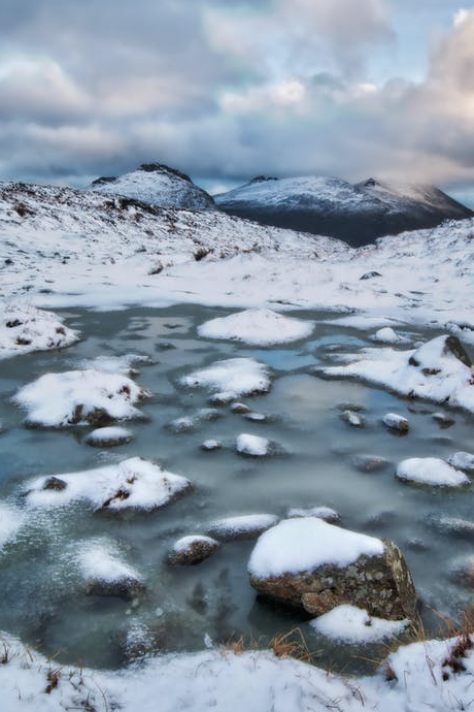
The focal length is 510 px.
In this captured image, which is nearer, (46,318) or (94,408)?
(94,408)

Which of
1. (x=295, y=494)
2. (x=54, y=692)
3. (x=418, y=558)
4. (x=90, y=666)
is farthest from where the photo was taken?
(x=295, y=494)

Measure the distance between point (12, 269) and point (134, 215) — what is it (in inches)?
1000

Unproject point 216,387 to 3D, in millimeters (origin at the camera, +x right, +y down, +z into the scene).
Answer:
(-360, 564, 9100)

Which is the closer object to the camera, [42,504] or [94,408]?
[42,504]

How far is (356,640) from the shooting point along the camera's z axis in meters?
3.73

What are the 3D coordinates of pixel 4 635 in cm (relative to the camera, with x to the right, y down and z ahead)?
(-169, 203, 370)

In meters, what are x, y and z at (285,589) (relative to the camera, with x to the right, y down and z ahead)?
(0.39, 1.85, 3.99)

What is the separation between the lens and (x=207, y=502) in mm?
5542

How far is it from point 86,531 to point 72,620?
44.5 inches

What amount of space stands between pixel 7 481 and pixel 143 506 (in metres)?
1.72

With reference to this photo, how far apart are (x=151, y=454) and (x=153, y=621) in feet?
9.28

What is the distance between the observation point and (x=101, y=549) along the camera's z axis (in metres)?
4.72

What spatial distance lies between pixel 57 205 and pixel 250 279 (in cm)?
2266

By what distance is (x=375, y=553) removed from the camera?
3950 mm

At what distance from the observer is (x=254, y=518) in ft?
17.0

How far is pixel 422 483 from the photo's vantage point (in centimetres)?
597

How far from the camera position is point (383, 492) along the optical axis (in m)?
5.84

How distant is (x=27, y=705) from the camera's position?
109 inches

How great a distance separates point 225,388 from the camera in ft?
29.6

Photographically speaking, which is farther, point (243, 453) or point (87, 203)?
point (87, 203)

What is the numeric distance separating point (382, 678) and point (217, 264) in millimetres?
22418

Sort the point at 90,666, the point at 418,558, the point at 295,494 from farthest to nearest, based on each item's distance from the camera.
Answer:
the point at 295,494
the point at 418,558
the point at 90,666
